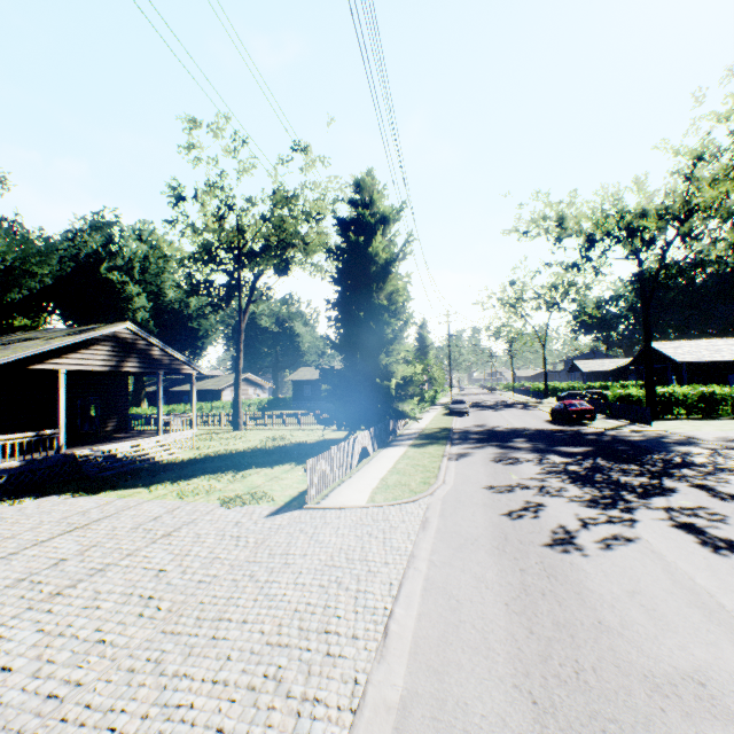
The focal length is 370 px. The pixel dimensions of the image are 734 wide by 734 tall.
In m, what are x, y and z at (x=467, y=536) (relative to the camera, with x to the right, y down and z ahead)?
(2.20, 3.71, 8.05)

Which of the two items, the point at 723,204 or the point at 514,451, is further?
the point at 723,204

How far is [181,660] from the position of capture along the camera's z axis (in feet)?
15.2

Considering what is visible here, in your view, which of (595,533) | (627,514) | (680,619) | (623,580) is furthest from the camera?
(627,514)

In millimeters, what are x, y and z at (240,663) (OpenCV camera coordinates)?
(-1557, 3641, 4508)

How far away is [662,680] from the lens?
4.11 m

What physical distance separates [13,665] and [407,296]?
1987 centimetres

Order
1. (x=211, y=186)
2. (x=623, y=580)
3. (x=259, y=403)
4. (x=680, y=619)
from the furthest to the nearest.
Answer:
1. (x=259, y=403)
2. (x=211, y=186)
3. (x=623, y=580)
4. (x=680, y=619)

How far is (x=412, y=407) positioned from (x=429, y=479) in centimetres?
824

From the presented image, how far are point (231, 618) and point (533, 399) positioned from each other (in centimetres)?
5965

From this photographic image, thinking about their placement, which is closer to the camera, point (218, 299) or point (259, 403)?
point (218, 299)

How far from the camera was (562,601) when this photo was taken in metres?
5.61

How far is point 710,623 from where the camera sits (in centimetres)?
502

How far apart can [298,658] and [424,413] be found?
117 feet

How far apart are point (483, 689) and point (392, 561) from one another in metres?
3.07

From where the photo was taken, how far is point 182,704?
396 centimetres

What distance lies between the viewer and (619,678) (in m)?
4.16

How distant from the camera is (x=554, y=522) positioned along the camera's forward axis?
8.70m

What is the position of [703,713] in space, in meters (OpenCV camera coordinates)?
(3.39, 3.49, 3.69)

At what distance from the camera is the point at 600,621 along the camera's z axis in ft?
16.9

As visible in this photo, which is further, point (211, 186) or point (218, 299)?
point (218, 299)

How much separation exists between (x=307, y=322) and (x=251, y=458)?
57.4 m

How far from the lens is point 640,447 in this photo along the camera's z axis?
56.3ft
